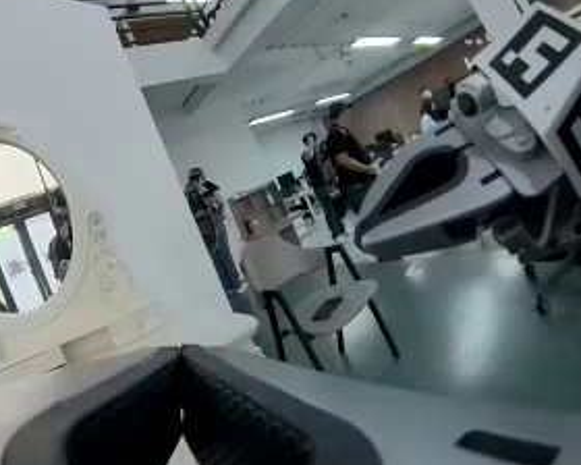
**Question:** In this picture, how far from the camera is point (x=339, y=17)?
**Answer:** 12 feet.

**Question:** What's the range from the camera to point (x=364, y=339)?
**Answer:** 6 feet.

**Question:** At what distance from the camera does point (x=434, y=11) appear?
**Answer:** 15 feet.

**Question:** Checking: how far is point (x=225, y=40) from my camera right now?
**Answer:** 10 feet.

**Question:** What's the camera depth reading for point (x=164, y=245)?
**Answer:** 3 feet.

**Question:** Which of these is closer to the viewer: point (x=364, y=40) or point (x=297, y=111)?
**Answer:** Point (x=364, y=40).

